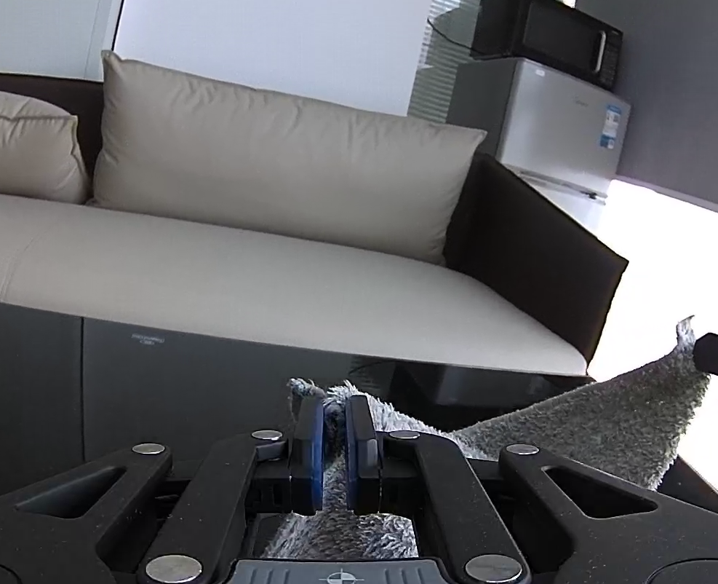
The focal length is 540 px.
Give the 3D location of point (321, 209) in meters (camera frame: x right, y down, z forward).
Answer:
(-0.088, -0.196, 1.280)

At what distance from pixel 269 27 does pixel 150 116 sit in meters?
0.50

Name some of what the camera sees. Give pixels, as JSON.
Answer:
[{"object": "grey shaggy towel", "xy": [588, 427]}]

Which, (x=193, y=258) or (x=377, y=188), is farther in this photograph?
(x=377, y=188)

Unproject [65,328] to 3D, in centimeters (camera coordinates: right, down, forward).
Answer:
(-31.7, 4.0, 52.7)

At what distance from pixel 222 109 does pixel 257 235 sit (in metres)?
0.31

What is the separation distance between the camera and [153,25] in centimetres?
136.6

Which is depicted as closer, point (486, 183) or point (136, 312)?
point (136, 312)

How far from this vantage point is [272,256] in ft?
3.51

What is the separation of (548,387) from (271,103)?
92.6 centimetres

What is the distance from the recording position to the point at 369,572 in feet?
0.20

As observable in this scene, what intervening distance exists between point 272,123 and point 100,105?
1.574 ft

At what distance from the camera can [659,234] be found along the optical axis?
1449mm

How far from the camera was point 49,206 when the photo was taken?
1.04 metres

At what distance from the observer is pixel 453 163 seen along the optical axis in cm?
134.4

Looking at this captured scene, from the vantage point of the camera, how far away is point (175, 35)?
1.39 metres

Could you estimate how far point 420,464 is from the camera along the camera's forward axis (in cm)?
9.7

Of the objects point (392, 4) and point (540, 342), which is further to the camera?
point (392, 4)
